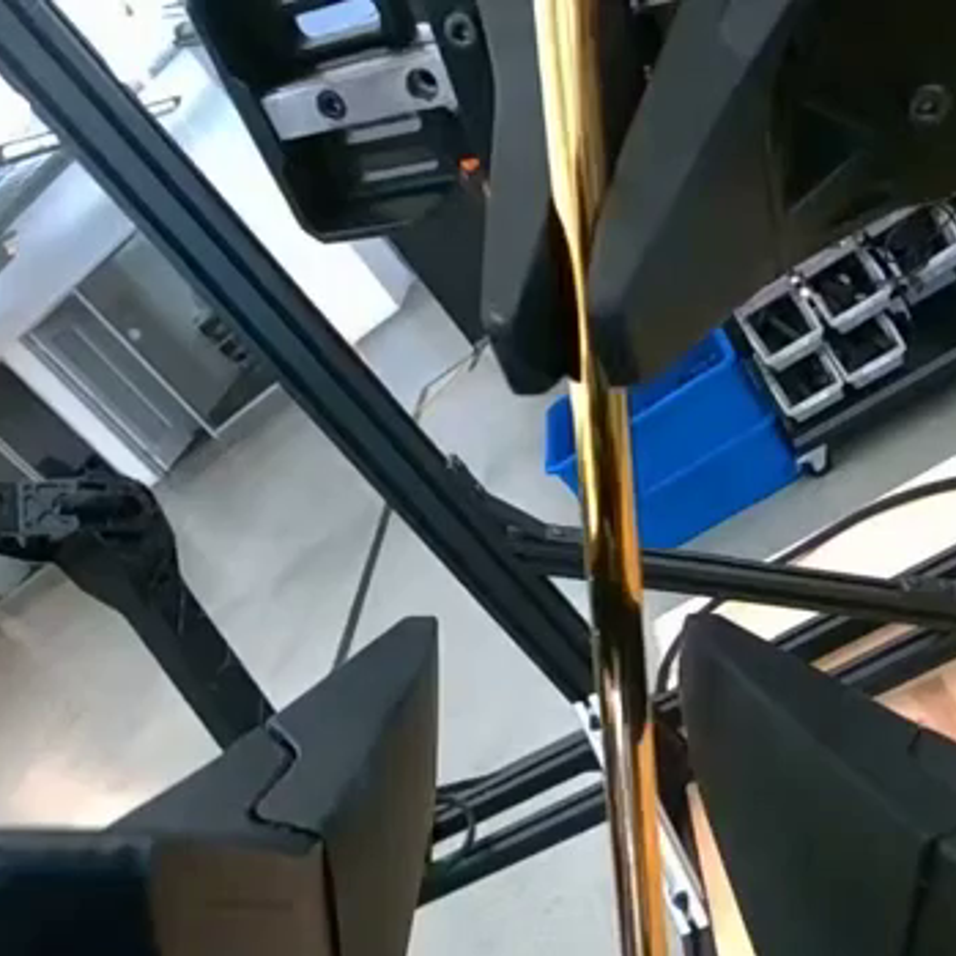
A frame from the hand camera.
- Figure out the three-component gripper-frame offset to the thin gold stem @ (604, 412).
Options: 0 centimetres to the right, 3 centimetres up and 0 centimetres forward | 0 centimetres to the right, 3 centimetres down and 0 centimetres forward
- 0 centimetres to the right, 3 centimetres up and 0 centimetres forward
